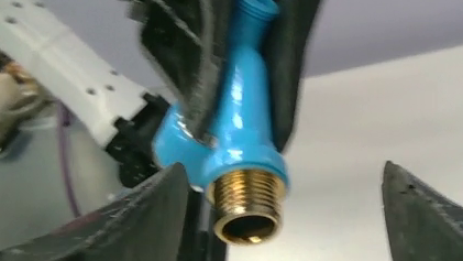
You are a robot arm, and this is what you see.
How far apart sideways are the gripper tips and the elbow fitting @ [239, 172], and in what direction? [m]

Measured sideways from the fingers, the position of the elbow fitting @ [239, 172] is 0.013 m left.

